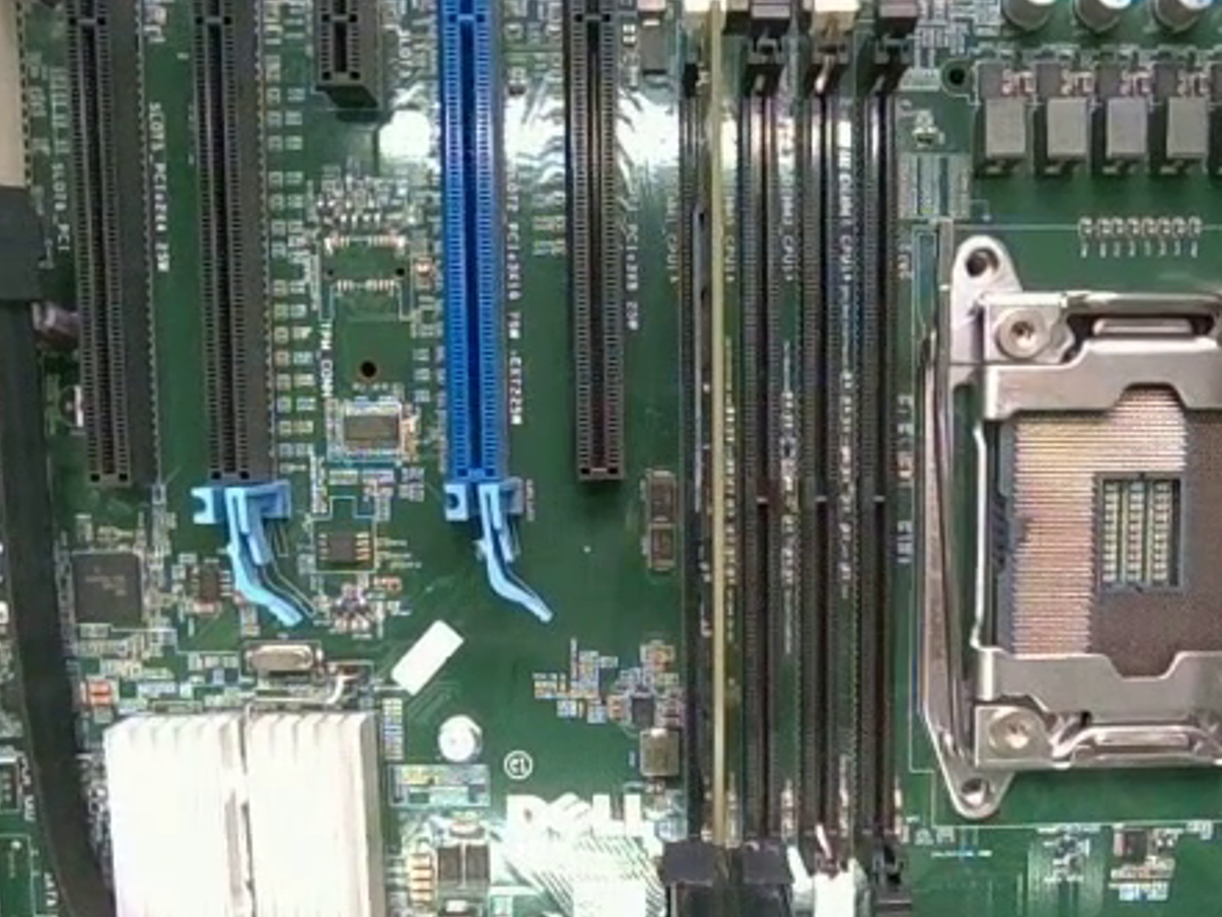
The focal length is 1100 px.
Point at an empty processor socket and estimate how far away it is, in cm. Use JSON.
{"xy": [1140, 524], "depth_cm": 19.4}
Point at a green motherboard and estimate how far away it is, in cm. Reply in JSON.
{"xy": [364, 278], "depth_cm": 19.0}
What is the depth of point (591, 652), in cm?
19.5
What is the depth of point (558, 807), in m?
0.197
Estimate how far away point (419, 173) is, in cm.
18.9
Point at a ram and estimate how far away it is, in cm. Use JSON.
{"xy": [719, 414], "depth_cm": 16.6}
